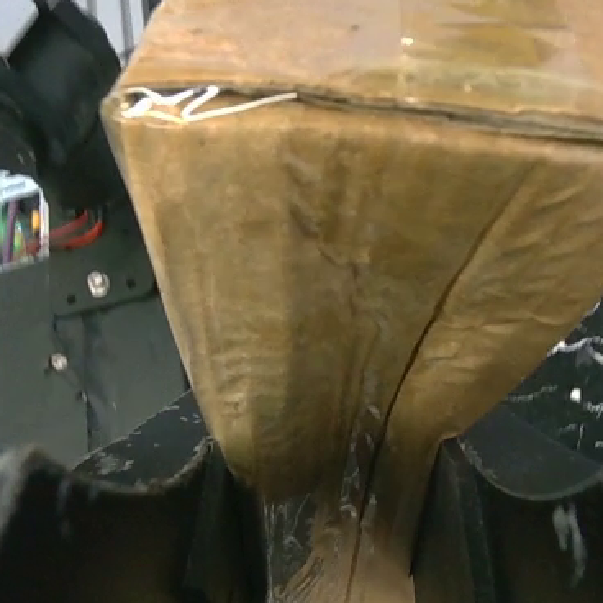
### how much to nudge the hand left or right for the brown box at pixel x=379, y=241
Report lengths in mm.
right 5 mm

